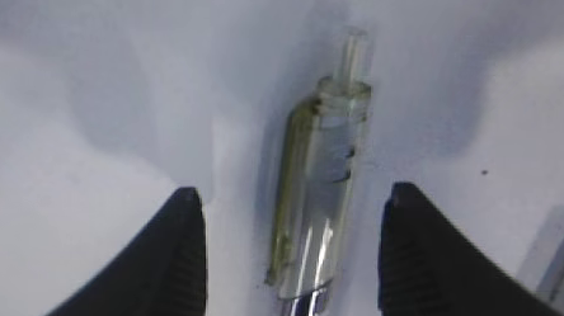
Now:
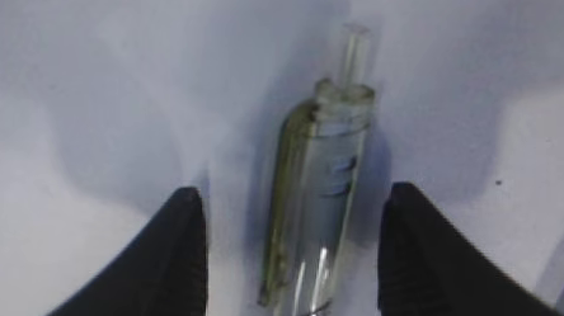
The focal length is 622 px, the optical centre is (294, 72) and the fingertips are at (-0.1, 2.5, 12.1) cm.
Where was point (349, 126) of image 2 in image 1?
[349, 118]
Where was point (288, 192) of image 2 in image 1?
[293, 180]
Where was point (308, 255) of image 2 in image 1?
[311, 236]
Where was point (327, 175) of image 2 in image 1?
[328, 163]
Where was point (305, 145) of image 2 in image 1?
[309, 136]
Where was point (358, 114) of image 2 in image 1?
[357, 108]
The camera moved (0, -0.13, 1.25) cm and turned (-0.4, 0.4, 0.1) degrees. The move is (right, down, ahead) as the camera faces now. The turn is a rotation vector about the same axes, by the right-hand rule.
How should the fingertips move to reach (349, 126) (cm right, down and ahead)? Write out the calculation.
Same point in image 1: (349, 118)
Lens distortion: small, but the shift is too small to rely on once the turn is undone
Depth by eye ≈ 11.0 cm
Right of the camera = (x - centre x) × depth / focal length = (349 - 294) × 11.0 / 622 = 1.0 cm
Down from the camera = (y - centre y) × depth / focal length = (126 - 72) × 11.0 / 622 = 1.0 cm
From the fingertips = (right, down, depth) - fingertips = (1.0, 1.0, 11.0) - (-0.1, 2.5, 12.1) = (1.1, -1.5, -1.1) cm
Is that point where the fingertips would close? no
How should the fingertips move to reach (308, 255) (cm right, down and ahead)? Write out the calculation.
Same point in image 1: (311, 236)
Lens distortion: small
Corrected for the turn = (311, 236) rotated by (0.4, -0.4, -0.1) degrees = (307, 231)
Shift in y = 231 - 255 = -24 px
Pixels from centre = 231 - 72 = 159 px
Depth = (focal length × move down - pixels from centre × move ahead) / shift = (622 × (-0.13) - 159 × 1.25) / (-24) = (-80.86 - 198.75) / (-24) = -279.61 / (-24) = 11.7 cm
Right of the camera = (x - centre x) × depth / focal length = (308 - 294) × 11.7 / 622 = 0.3 cm
Down from the camera = (y - centre y) × depth / focal length = (255 - 72) × 11.7 / 622 = 3.4 cm
From the fingertips = (right, down, depth) - fingertips = (0.3, 3.4, 11.7) - (-0.1, 2.5, 12.1) = (0.4, 0.9, -0.4) cm
Is that point where the fingertips would close? yes
